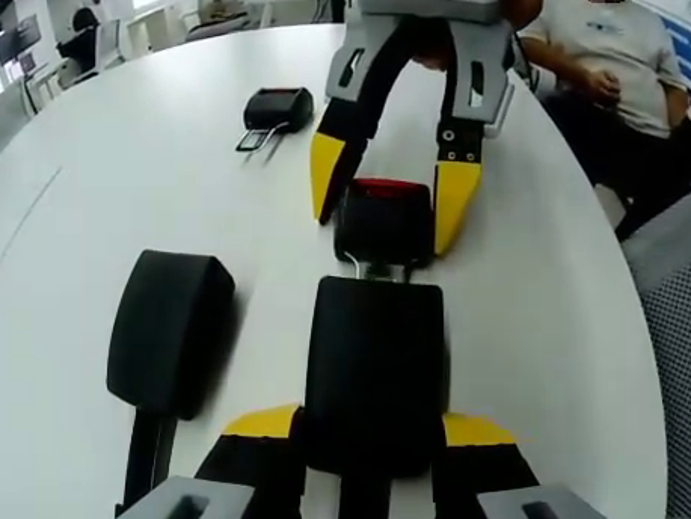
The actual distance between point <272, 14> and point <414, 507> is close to 251.1 centimetres.
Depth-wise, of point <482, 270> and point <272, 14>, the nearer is point <482, 270>.
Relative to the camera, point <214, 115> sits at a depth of 28.0 centimetres.
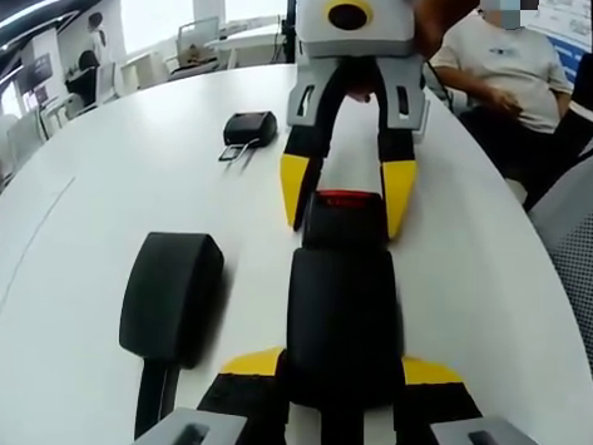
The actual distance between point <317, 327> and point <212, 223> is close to 12.8 centimetres.
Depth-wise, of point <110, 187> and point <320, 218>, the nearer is point <320, 218>.
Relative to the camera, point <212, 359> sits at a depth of 12.6 centimetres.
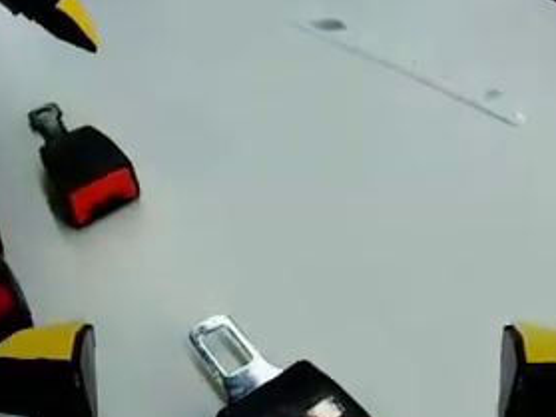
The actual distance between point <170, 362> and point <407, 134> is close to 24.4 centimetres.
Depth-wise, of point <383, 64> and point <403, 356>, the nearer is point <403, 356>.
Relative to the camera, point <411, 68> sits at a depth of 41.0 centimetres.
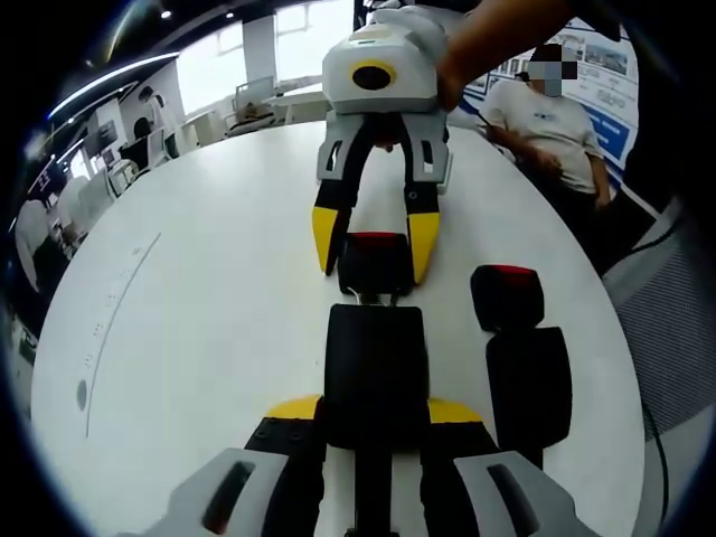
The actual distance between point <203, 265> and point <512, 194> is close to 39.8 centimetres.
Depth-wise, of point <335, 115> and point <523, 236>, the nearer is point <335, 115>.
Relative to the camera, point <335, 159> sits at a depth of 16.8 centimetres.
